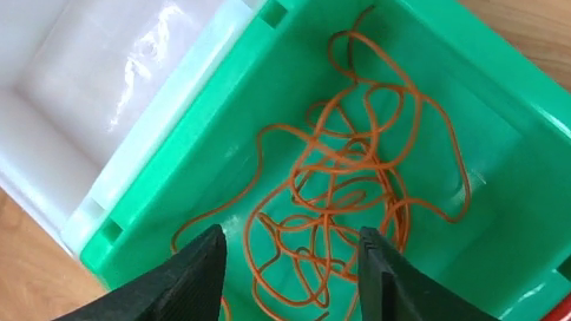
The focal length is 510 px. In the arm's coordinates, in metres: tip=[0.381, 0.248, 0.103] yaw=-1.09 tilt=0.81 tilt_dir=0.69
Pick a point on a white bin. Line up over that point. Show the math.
White bin: at (63, 4)
Spot straight below the gripper: (339, 201)
Gap right in the image ~ -0.138 m
Gap up in the image ~ 0.092 m
Image right, in the arm's axes = (cos(yaw), sin(yaw)) = (cos(-1.09), sin(-1.09)) = (0.462, -0.887)
Image up, in the arm's axes = (-sin(yaw), cos(yaw)) = (0.887, 0.462)
Move = gap right * image right + gap up * image up = -0.138 * (0.462, -0.887) + 0.092 * (0.887, 0.462) = (0.018, 0.165) m
Goal = tip + move = (0.381, 0.248) + (0.018, 0.165) = (0.399, 0.413) m
Length of the move = sqrt(0.018**2 + 0.165**2) = 0.166 m
Lined up before moving (within 0.02 m)? 0.166 >= 0.02, so no
